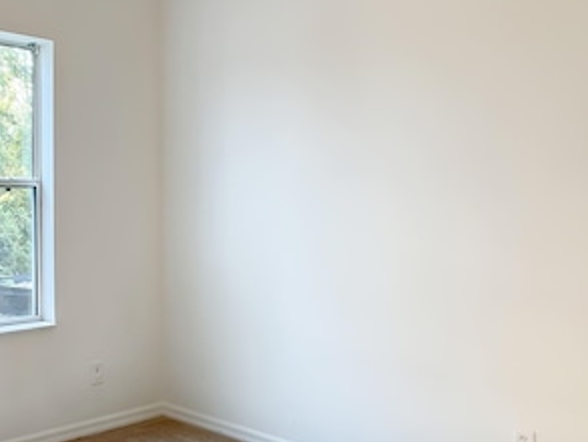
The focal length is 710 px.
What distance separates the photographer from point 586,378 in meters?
2.69

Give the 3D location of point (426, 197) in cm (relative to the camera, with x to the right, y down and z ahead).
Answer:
(54, -10, 305)

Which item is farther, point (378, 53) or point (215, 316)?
point (215, 316)

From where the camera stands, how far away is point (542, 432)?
279cm

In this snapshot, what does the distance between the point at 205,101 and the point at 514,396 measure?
7.00 ft

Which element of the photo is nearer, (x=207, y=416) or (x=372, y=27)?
(x=372, y=27)

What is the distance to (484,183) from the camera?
114 inches

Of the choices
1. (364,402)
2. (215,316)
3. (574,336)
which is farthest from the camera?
(215,316)

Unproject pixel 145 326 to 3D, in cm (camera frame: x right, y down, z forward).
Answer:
(-87, 61, 405)

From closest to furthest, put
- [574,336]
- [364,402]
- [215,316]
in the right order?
1. [574,336]
2. [364,402]
3. [215,316]

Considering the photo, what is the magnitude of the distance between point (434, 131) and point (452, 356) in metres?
0.92

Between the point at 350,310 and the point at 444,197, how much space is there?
0.69m

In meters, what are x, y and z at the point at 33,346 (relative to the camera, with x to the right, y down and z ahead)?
(-1.34, 0.64, 3.49)

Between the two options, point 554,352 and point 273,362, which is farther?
point 273,362

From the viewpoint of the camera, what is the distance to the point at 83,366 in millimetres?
3717

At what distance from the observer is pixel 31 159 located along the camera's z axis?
3.59 meters

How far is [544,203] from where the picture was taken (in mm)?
2763

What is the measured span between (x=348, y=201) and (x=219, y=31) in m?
1.24

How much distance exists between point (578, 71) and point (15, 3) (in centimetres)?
255

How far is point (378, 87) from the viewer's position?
3.18m

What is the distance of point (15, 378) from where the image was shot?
340 cm

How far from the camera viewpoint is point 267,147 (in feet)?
11.8

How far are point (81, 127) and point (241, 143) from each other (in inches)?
34.4
